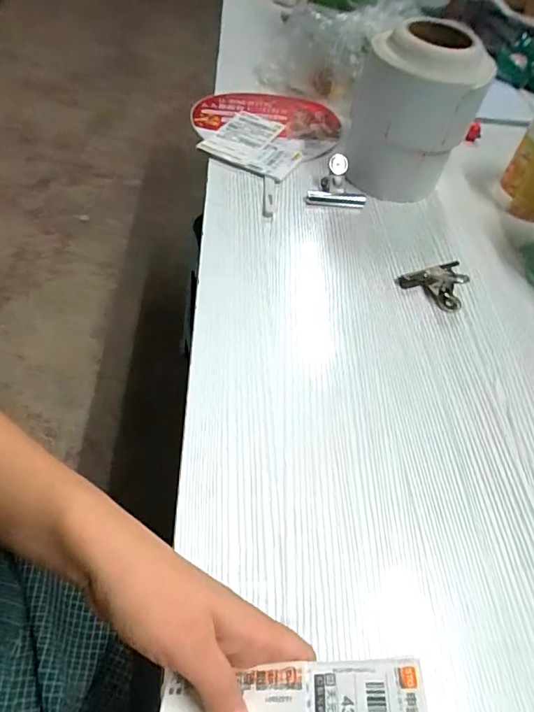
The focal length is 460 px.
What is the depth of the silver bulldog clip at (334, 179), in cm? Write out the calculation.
Edges: (304, 198), (366, 198)
Actual size ≈ 8.1 cm
Apparent size = 366 − 304 = 62 px
Distance from the camera = focal length × actual size ÷ apparent size = 460 × 8.1 ÷ 62 = 60.1 cm
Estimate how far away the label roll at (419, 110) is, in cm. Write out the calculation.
Edges: (454, 20), (370, 196)
Actual size ≈ 25.2 cm
Apparent size = √((454 − 370)² + (196 − 20)²) = 195 px
Distance from the camera = focal length × actual size ÷ apparent size = 460 × 25.2 ÷ 195 = 59.4 cm
